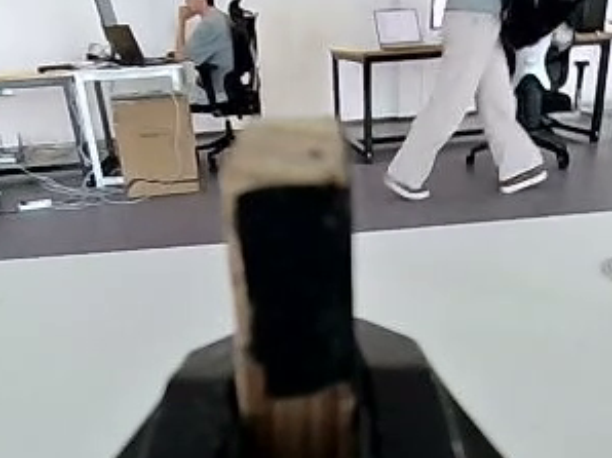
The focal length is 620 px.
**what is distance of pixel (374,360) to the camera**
7.6 centimeters.

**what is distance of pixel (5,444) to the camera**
25.9 centimeters.

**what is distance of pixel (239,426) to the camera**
6.8 centimeters.

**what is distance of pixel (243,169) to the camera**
6.6 centimeters.

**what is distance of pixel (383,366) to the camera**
7.5 centimeters.

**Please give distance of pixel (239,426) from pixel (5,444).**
24.0 centimeters.

